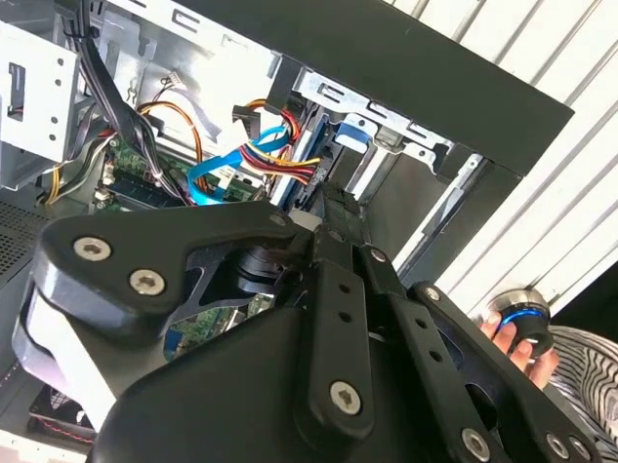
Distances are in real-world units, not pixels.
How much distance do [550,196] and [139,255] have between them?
1.386ft

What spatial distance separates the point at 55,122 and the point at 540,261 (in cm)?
46.7

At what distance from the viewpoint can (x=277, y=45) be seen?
0.530 feet

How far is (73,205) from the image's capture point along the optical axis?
38.8 centimetres

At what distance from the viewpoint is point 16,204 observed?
0.356 m

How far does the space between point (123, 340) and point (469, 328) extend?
88mm

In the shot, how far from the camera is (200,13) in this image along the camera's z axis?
15.7 cm

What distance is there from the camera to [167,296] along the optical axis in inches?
2.76

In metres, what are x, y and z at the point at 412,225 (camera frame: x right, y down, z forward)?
(0.073, -0.004, 0.275)

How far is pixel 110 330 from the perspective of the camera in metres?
0.066

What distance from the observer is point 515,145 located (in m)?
0.181

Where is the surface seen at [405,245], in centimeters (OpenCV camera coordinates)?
(5.5, 0.8, 22.2)

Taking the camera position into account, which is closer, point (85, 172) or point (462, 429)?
point (462, 429)

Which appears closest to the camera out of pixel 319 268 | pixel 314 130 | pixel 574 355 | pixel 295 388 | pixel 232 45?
pixel 295 388

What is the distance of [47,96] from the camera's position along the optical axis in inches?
7.36

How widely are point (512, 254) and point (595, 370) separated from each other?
0.403 m

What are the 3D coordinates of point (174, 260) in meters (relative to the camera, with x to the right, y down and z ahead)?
(-0.027, 0.006, 0.079)

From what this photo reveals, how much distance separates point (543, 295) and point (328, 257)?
1.486 feet

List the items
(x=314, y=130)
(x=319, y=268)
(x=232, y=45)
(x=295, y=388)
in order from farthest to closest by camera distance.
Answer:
(x=314, y=130), (x=232, y=45), (x=319, y=268), (x=295, y=388)

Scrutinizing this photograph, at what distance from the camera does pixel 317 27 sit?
158 millimetres

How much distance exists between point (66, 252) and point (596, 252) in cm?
50.9

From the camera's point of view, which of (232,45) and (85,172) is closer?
(232,45)

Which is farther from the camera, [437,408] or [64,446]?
[64,446]
